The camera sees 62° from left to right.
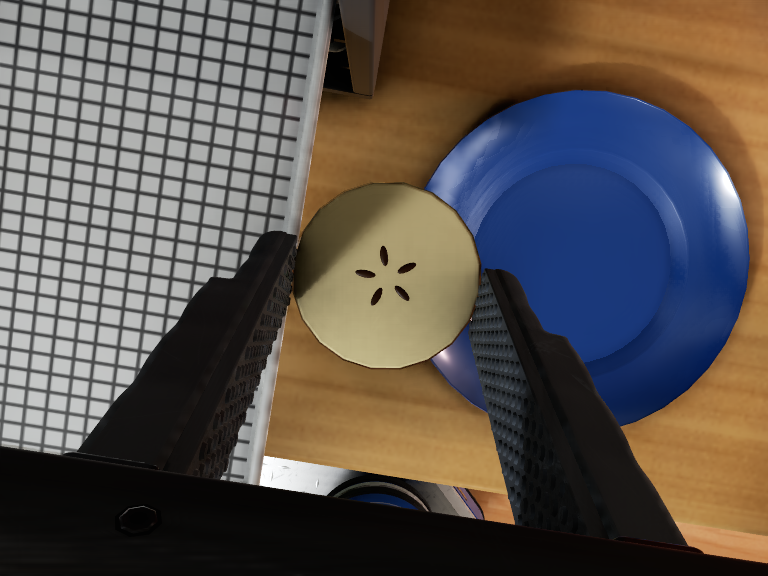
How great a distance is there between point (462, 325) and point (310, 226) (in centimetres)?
5.8

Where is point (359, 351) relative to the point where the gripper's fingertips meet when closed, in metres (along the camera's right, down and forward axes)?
(-0.008, 0.021, -0.002)

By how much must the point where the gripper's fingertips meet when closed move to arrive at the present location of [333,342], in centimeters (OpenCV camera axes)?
(-1.7, 1.8, -0.2)

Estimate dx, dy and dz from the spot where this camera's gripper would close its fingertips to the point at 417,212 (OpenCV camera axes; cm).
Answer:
(1.0, -2.3, -0.7)

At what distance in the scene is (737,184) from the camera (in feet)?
1.317

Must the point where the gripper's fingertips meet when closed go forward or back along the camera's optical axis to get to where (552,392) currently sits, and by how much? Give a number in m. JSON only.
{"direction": "back", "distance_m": 0.074}

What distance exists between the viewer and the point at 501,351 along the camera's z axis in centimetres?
16.4

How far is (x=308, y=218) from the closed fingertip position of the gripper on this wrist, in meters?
0.201

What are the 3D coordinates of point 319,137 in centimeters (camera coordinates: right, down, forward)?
(-3.9, -9.2, 39.2)

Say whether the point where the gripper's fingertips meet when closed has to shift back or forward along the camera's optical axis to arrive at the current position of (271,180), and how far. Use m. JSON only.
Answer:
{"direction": "forward", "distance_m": 0.027}

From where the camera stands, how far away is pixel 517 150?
0.384 metres

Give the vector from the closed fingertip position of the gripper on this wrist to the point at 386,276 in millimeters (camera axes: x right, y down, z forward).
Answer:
(0, -3, -5)

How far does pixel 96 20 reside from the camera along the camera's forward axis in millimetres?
226

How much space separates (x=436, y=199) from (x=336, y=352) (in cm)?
5.8

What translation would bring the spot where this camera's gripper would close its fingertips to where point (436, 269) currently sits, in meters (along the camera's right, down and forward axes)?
(0.016, -0.005, -0.004)

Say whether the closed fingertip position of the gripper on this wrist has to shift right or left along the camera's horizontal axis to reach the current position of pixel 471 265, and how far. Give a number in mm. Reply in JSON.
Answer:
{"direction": "right", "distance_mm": 27}

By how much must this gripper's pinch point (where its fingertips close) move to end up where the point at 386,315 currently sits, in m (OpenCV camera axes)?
(0.000, 0.010, -0.003)

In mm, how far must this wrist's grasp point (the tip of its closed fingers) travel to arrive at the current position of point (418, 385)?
218

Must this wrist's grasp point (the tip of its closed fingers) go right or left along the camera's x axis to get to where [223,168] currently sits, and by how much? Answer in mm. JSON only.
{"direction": "left", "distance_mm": 59}

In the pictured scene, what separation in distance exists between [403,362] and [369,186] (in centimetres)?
5.7
